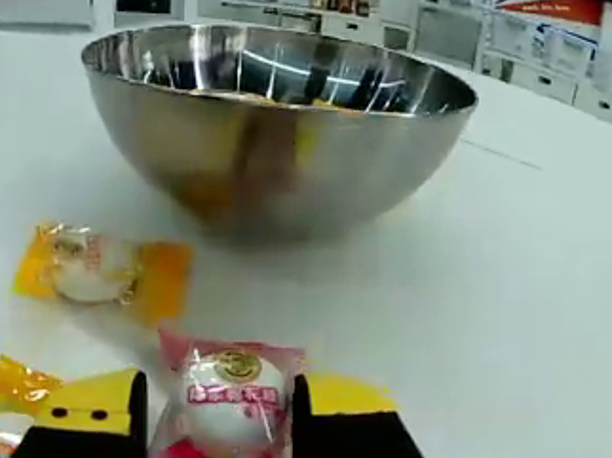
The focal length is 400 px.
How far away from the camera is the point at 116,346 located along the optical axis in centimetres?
13.3

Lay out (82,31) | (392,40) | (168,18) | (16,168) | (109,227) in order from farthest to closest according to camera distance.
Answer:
(392,40) → (168,18) → (82,31) → (16,168) → (109,227)

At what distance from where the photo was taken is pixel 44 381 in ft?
0.335

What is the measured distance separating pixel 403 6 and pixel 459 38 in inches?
14.00

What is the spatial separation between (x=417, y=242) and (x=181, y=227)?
13.3 cm

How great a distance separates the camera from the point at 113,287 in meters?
0.142

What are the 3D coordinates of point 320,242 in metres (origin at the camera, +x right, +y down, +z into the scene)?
(0.008, 0.007, 0.214)

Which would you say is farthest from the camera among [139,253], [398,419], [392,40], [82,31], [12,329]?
[392,40]

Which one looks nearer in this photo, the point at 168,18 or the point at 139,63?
the point at 139,63

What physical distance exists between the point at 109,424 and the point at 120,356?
66mm

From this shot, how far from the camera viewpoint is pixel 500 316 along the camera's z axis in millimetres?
185

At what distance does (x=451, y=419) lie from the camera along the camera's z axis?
133mm

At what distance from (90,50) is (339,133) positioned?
5.23 inches

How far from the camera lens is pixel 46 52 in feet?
1.791

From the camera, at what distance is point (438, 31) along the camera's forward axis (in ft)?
6.371

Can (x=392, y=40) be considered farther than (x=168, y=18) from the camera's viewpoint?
Yes

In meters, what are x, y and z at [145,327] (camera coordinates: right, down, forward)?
(-0.060, 0.040, 0.144)

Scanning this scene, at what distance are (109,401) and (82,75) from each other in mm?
485

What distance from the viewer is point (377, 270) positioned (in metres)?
0.202

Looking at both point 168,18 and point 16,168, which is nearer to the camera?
point 16,168

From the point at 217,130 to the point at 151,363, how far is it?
0.086 meters

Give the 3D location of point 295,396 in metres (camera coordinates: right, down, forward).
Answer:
(-0.001, 0.048, 0.108)

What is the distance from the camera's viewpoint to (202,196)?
148mm
